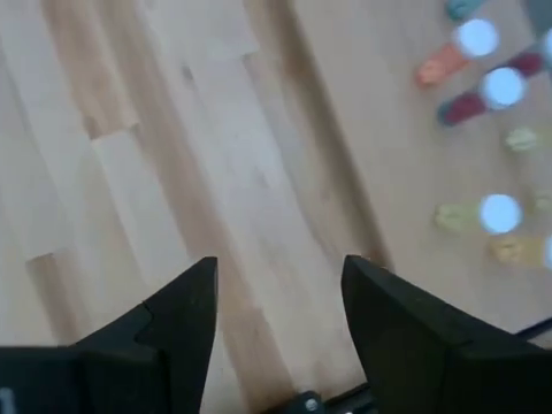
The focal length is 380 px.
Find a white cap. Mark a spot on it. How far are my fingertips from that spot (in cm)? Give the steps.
Where the fingertips would meet: pixel (282, 272), depth ≈ 10.9 cm
White cap: pixel (500, 212), depth ≈ 24.6 cm
Ahead = object depth - fingertip depth = 24.6 - 10.9 = 13.7 cm
Right of the fingertips ≈ 15.8 cm
Down from the fingertips ≈ -1.6 cm
Straight-line distance = √(ahead² + right² + down²) = √(13.7² + 15.8² + (-1.6)²) = 21.0 cm
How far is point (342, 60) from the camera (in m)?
0.309
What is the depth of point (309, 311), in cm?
33.9
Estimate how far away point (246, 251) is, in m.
0.337
